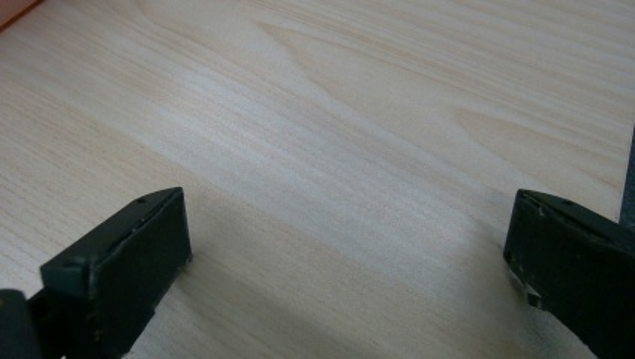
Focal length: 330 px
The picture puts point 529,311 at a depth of 9.0 cm.
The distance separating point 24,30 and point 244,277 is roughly 14.3 cm.
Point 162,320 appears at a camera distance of 9.0 cm.
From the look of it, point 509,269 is 9.5 cm from the camera.
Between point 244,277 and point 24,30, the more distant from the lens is point 24,30.
